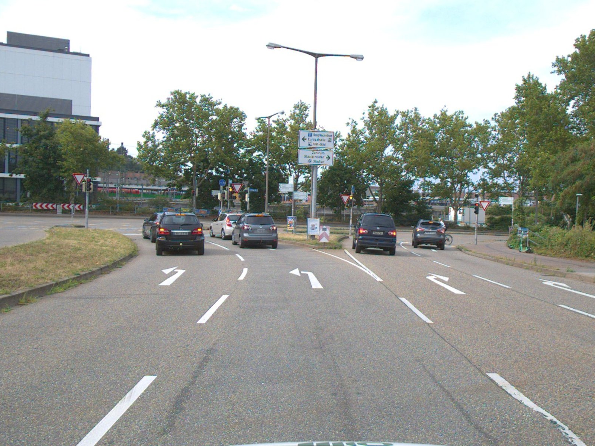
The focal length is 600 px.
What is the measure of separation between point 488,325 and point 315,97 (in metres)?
25.2

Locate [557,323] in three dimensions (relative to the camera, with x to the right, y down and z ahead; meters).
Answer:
(4.05, 1.50, 9.26)

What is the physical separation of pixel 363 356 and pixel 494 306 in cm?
533

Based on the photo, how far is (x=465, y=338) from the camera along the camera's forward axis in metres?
7.79

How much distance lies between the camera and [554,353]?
23.4 ft

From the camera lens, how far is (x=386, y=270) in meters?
17.4

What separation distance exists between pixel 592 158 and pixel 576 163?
7.52 feet

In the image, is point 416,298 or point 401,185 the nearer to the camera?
point 416,298

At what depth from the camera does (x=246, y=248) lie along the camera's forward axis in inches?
1063

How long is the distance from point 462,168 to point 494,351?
71.2 m

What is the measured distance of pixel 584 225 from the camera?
3000 cm

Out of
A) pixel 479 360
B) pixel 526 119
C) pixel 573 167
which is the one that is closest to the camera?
pixel 479 360

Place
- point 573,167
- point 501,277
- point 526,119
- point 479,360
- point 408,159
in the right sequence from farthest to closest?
1. point 408,159
2. point 526,119
3. point 573,167
4. point 501,277
5. point 479,360

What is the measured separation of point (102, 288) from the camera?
12.1 metres

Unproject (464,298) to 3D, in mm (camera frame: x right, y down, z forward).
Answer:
(3327, 1439, 11893)

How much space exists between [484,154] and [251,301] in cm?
7383

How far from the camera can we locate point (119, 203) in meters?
62.7

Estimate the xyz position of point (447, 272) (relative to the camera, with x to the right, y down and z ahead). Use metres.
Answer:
(4.54, 1.43, 18.02)

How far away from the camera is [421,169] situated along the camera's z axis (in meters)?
72.4

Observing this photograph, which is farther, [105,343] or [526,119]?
[526,119]

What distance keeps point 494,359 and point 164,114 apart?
58984 mm

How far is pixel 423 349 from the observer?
7.10 m

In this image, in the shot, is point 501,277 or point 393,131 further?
point 393,131
